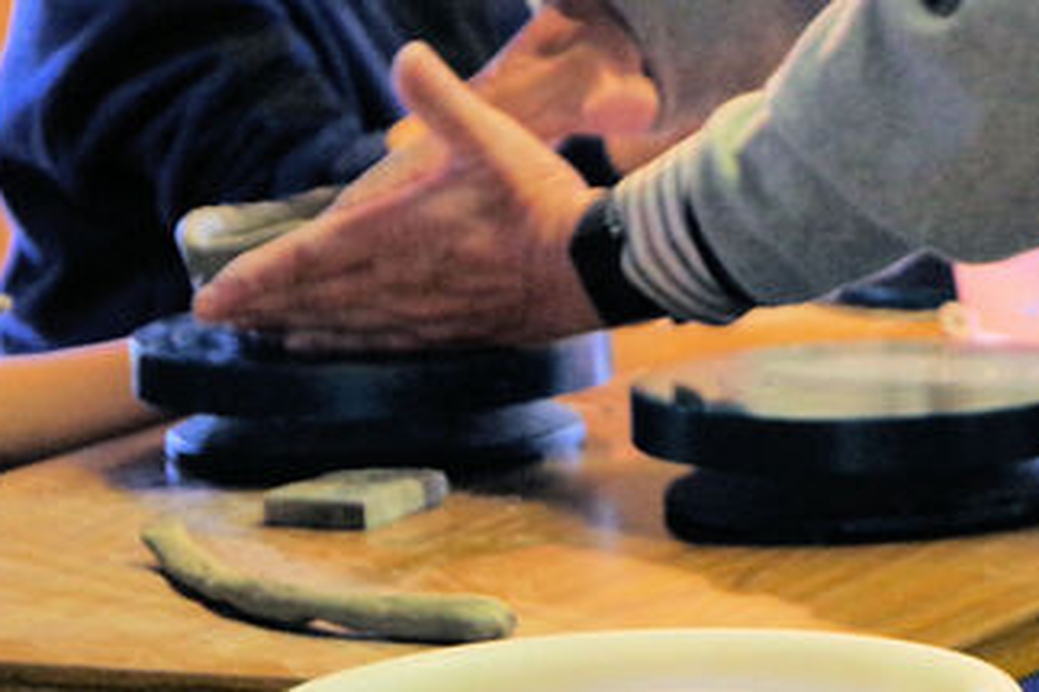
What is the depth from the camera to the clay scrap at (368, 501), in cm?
381.1
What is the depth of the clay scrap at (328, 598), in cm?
353.8
